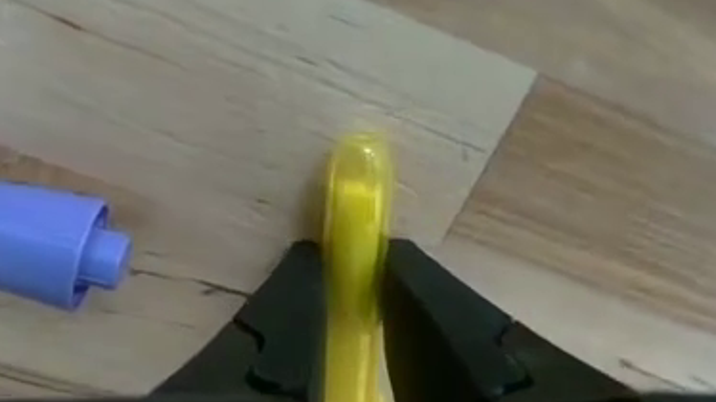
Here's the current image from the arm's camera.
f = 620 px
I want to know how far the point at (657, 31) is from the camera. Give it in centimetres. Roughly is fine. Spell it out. Nine centimetres.
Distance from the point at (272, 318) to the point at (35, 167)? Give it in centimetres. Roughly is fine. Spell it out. Five centimetres.
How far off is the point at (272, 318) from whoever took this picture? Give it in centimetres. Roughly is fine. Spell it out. Eight centimetres.
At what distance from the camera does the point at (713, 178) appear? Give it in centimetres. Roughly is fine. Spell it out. Ten centimetres.
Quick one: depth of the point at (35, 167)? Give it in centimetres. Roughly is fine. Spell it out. Nine centimetres.
